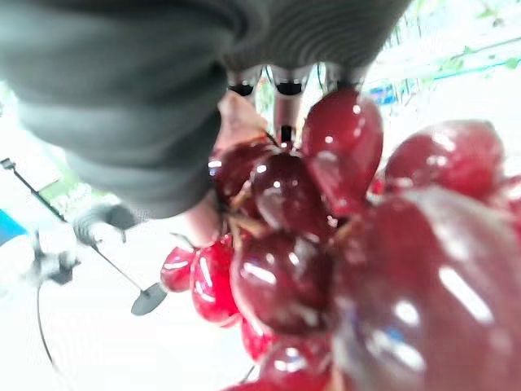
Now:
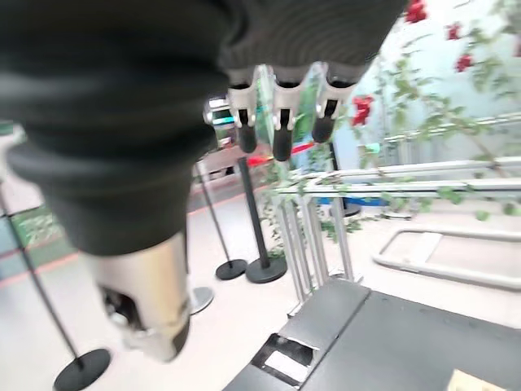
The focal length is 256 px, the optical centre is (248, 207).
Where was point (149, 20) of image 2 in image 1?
on the gripper
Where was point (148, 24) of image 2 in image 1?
on the gripper
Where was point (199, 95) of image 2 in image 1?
on the gripper
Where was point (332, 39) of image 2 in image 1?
on the gripper
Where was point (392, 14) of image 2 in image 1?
on the gripper
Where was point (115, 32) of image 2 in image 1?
on the gripper
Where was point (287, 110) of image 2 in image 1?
on the gripper
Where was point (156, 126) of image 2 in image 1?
on the gripper
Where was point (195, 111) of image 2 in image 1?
on the gripper
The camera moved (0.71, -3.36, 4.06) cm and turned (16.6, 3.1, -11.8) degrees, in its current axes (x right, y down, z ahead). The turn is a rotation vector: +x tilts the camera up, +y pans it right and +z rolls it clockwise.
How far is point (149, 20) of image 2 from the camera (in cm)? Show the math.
Same point in image 1: it moves with the camera, so can't triangulate
Estimated depth ≈ 4.7 cm
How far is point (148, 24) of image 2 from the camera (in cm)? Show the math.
Same point in image 1: it moves with the camera, so can't triangulate
Estimated depth ≈ 4.7 cm
